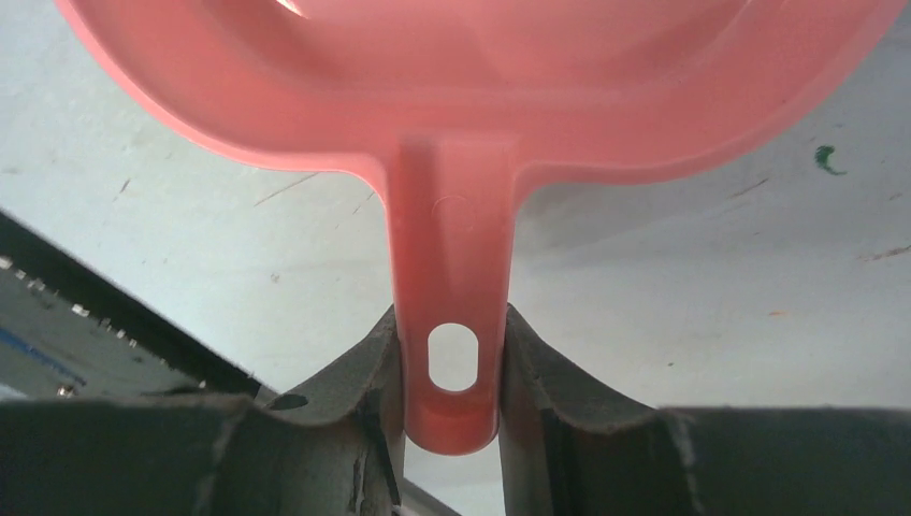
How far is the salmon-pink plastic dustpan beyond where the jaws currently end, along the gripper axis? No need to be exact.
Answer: 14 mm
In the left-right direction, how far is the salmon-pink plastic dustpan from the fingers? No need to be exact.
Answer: right 4 mm
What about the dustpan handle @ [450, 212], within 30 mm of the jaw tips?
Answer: no
